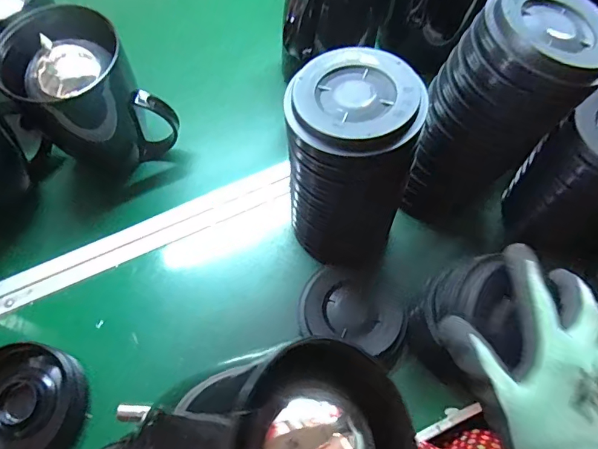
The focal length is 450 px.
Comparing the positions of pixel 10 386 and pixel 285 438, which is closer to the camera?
pixel 285 438

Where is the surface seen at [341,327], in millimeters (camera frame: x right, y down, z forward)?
(47, 117, 502)

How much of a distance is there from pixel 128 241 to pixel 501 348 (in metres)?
0.44

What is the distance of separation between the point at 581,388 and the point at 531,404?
0.04 metres

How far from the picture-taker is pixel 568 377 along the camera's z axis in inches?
12.06

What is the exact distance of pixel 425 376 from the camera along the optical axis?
505 mm

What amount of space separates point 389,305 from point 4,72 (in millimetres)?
498

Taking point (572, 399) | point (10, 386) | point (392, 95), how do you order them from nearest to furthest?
point (572, 399) → point (392, 95) → point (10, 386)

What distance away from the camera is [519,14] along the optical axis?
0.41 m

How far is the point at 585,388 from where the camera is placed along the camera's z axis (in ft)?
1.00

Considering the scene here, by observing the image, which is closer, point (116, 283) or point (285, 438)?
point (285, 438)

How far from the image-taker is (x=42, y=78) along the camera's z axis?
46.5 cm

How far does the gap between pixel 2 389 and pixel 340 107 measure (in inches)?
17.86

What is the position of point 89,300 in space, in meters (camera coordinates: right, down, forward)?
(-0.256, 0.093, 0.527)

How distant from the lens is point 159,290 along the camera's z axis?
0.54 m

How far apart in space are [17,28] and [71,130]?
0.390 ft

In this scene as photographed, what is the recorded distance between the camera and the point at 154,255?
554mm

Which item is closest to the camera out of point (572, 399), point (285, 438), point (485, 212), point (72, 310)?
point (285, 438)

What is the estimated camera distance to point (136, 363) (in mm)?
506

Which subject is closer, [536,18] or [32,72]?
[536,18]

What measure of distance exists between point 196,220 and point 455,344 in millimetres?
360

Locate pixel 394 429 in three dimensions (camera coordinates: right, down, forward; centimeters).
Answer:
(5.7, 12.3, 26.6)

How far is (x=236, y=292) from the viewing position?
1.806 feet
